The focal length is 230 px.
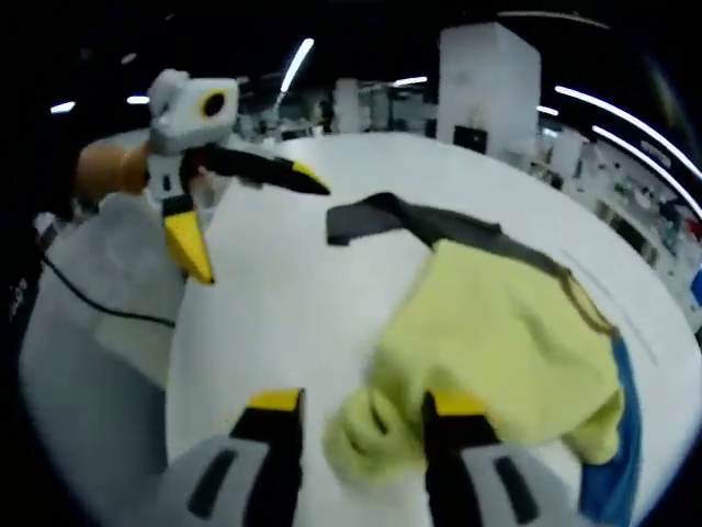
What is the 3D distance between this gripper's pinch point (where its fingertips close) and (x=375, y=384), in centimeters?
2.2

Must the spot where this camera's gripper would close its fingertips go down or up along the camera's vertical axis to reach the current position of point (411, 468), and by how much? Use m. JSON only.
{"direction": "down", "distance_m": 0.059}

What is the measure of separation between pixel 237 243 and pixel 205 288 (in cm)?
9.3

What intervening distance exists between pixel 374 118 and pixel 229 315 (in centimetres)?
557.0

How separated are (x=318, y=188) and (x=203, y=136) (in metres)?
0.120

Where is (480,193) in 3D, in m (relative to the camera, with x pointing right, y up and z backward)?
(0.283, 0.204, -0.456)

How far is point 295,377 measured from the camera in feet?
0.508

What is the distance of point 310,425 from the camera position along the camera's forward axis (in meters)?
0.128

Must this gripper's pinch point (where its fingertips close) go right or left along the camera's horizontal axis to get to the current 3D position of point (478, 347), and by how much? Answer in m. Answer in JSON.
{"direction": "right", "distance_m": 0.074}

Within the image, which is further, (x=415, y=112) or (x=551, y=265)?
(x=415, y=112)

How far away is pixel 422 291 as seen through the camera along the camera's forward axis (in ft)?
0.652

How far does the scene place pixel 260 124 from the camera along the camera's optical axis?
4045 mm

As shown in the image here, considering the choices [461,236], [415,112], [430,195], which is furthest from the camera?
[415,112]

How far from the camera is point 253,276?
24.0 centimetres

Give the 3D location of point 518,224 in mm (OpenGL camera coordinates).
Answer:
(296, 106, -347)

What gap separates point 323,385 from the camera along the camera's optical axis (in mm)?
150

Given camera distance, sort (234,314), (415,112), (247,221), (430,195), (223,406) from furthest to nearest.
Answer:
(415,112), (430,195), (247,221), (234,314), (223,406)

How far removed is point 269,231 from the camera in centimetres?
31.6

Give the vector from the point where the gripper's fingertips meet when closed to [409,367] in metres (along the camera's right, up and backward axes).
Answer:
(0.019, 0.003, -0.005)

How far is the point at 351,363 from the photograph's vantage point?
0.164 m

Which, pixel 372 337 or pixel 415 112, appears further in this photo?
pixel 415 112

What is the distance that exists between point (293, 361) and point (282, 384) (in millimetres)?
21

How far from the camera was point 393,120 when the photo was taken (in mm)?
4238

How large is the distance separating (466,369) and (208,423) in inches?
7.26

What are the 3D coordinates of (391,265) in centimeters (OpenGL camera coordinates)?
(3.5, 1.8, -25.2)

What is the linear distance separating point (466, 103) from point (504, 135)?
0.531m

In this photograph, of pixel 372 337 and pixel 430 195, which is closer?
pixel 372 337
